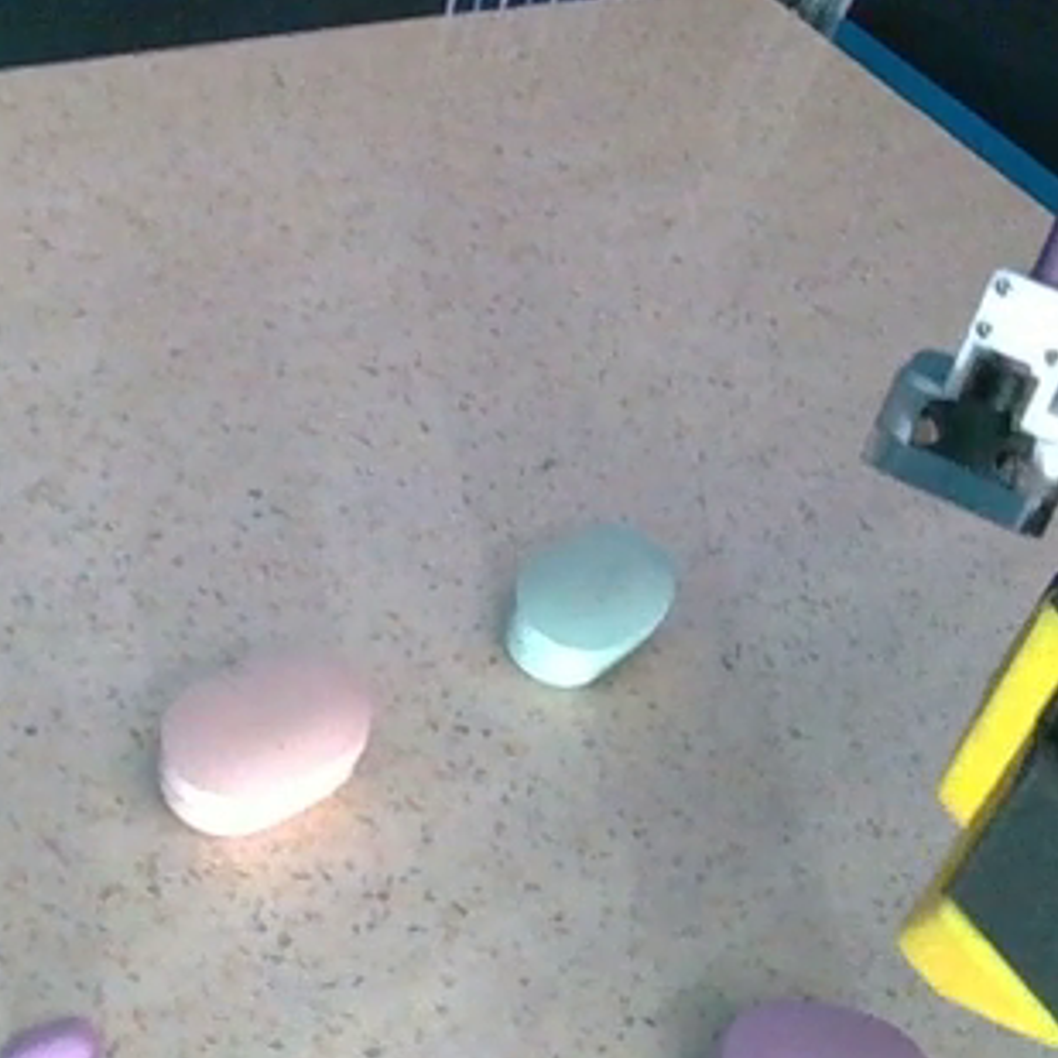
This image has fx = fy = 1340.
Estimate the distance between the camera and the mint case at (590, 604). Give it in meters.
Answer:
0.413 m.
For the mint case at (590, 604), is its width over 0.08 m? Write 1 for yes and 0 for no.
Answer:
0
